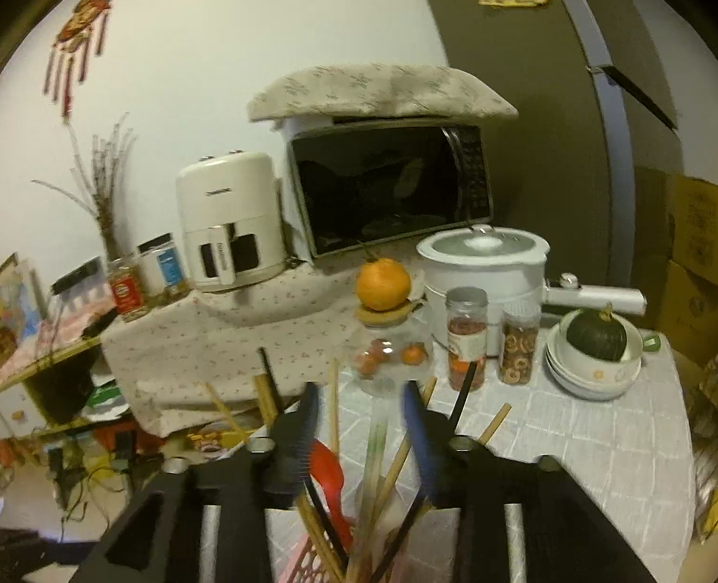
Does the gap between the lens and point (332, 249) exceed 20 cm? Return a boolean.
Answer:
true
